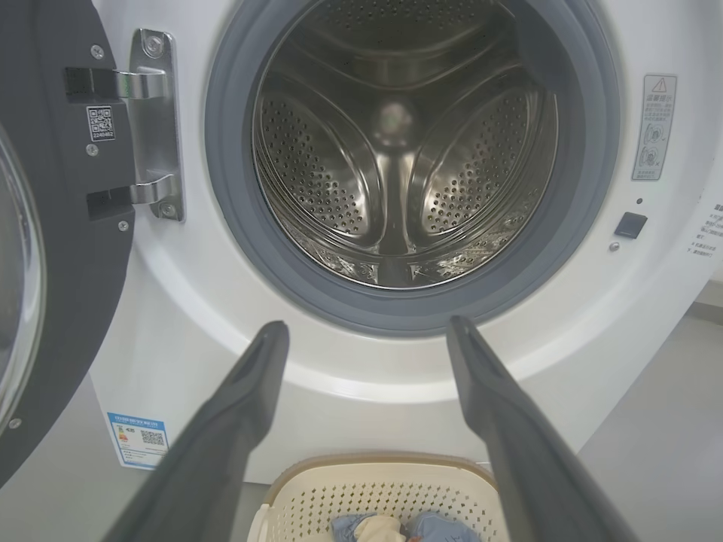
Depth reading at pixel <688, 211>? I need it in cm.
30.0 centimetres

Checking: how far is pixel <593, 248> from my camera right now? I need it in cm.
33.6 centimetres

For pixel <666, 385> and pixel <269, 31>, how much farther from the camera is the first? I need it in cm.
63.1 centimetres

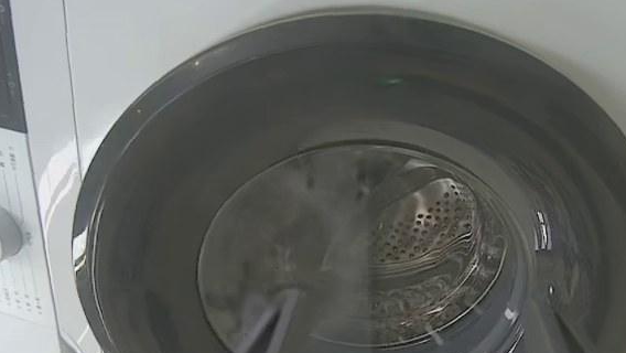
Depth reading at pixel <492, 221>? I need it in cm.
47.3 centimetres

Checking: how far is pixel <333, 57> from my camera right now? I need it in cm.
36.1 centimetres

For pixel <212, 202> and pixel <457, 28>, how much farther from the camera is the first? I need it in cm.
10.2 centimetres

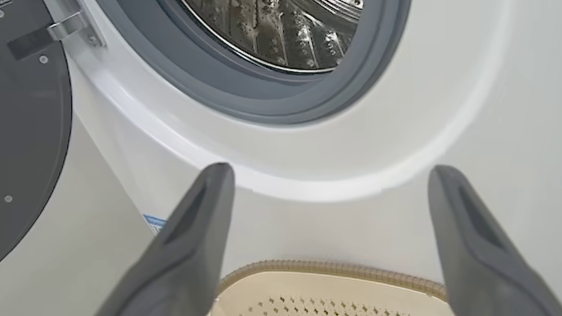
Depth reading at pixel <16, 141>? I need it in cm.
51.8 centimetres

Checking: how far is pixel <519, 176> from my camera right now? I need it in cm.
33.8 centimetres

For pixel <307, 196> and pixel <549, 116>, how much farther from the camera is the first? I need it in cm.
19.2 centimetres

